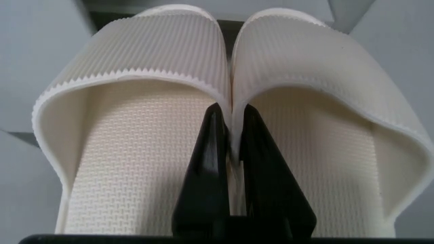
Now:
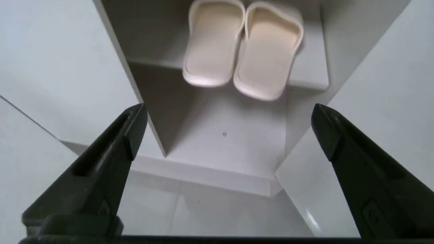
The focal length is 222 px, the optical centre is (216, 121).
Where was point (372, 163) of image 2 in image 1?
on the gripper
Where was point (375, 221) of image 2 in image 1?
on the gripper
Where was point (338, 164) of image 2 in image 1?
on the gripper
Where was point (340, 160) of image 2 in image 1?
on the gripper
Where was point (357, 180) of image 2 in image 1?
on the gripper
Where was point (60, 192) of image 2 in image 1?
on the gripper
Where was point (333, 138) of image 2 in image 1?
on the gripper
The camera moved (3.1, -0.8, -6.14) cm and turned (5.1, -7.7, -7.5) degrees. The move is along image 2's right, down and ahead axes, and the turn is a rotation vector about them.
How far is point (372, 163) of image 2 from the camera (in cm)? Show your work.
Same point in image 1: it moves with the camera, so can't triangulate
Estimated depth ≈ 8.4 cm
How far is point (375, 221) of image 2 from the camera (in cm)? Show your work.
Same point in image 1: it moves with the camera, so can't triangulate
Estimated depth ≈ 8.0 cm
